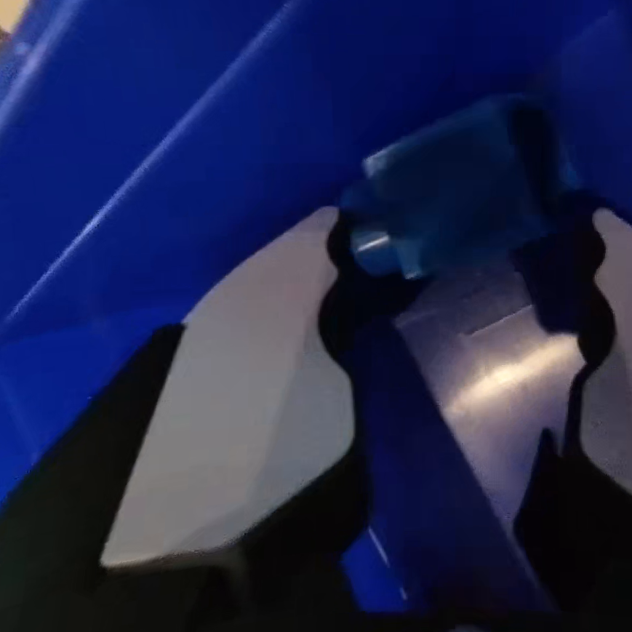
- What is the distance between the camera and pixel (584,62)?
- approx. 0.121 m
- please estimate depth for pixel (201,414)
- approx. 0.084 m
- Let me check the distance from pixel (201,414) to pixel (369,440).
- approx. 0.125 m
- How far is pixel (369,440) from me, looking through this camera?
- approx. 0.201 m
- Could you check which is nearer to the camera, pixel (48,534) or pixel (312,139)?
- pixel (48,534)
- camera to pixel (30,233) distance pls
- approx. 0.126 m
